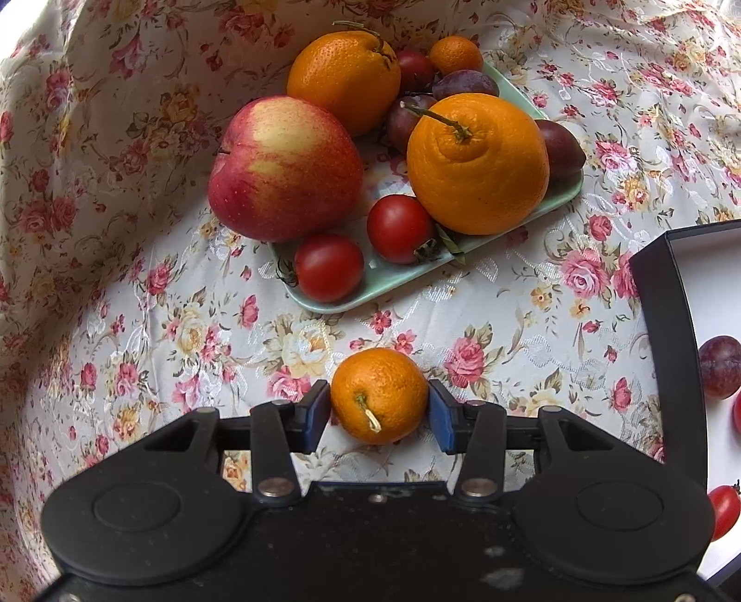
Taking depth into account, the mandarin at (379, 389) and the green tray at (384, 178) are 0.127 metres apart.
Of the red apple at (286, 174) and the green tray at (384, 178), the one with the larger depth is the green tray.
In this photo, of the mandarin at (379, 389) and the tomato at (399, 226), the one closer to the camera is the mandarin.
